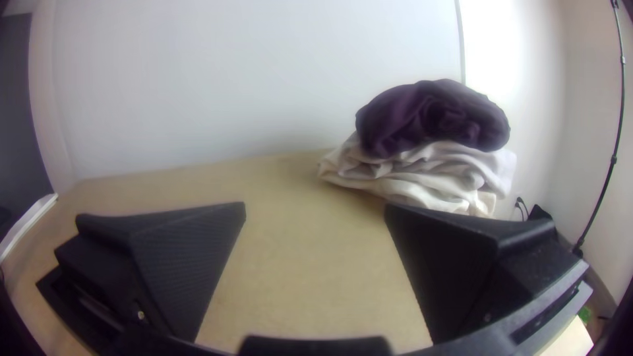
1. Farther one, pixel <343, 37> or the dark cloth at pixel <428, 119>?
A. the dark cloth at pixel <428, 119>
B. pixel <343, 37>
B. pixel <343, 37>
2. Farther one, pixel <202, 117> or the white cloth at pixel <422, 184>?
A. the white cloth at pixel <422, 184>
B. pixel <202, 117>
B. pixel <202, 117>
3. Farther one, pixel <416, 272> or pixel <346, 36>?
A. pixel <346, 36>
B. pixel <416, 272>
A. pixel <346, 36>
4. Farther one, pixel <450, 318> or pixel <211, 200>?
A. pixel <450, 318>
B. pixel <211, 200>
B. pixel <211, 200>
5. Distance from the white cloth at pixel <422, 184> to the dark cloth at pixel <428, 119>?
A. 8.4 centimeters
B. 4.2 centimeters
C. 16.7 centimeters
A. 8.4 centimeters
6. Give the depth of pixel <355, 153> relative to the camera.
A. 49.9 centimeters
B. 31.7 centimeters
B. 31.7 centimeters
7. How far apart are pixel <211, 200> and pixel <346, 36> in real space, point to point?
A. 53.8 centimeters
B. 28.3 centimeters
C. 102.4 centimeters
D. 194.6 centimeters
A. 53.8 centimeters
